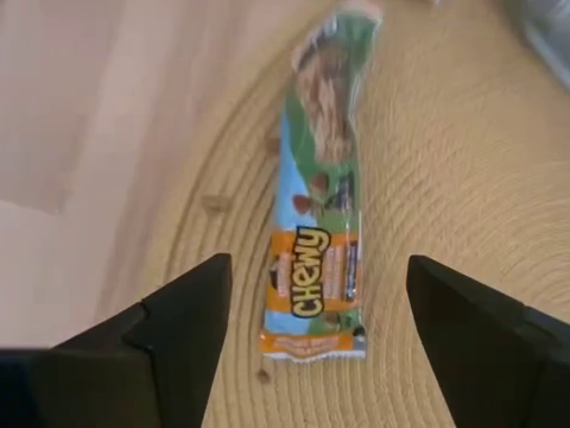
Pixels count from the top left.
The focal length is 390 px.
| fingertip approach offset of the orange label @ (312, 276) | 2.5 cm |
